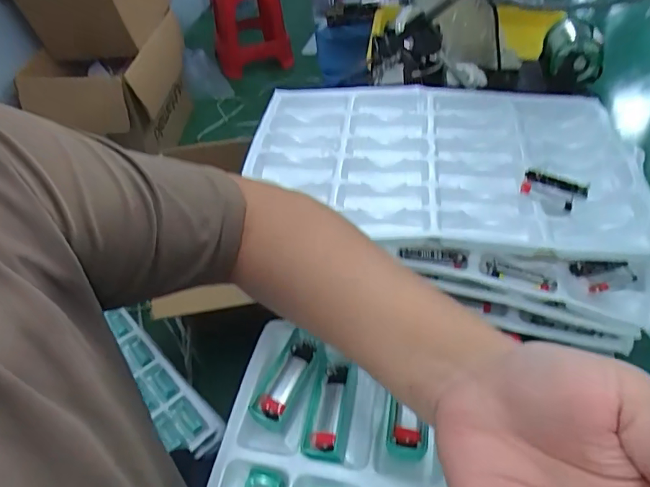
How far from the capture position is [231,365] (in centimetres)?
145.0

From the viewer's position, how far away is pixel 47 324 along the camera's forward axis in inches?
9.39

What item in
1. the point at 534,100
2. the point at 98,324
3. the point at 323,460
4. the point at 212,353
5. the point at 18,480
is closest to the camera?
the point at 18,480

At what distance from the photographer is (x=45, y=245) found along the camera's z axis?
0.791 feet

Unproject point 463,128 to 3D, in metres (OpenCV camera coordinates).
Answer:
(0.186, -0.155, 0.657)

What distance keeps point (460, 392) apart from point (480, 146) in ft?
1.511

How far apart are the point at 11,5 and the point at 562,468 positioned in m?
2.626

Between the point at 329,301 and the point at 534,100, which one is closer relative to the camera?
the point at 329,301

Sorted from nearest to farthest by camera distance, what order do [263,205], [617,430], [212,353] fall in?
[617,430] → [263,205] → [212,353]

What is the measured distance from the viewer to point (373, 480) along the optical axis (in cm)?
32.1

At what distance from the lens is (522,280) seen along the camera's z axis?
1.647ft

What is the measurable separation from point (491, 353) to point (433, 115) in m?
0.491

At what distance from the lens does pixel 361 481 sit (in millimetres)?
321

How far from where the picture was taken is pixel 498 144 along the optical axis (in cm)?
62.6

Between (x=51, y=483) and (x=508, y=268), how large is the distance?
438 millimetres

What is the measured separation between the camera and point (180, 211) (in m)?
0.323

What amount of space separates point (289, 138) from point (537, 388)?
53.0 centimetres

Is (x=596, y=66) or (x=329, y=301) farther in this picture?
(x=596, y=66)

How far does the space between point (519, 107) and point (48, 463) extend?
2.214ft

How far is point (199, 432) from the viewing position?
100.3 cm

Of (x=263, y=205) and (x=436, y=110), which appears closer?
(x=263, y=205)

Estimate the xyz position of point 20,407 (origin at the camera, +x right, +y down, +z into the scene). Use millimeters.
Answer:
(-136, 73, 214)

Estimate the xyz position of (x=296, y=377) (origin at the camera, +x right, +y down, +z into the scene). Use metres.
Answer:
(-0.022, 0.104, 0.378)
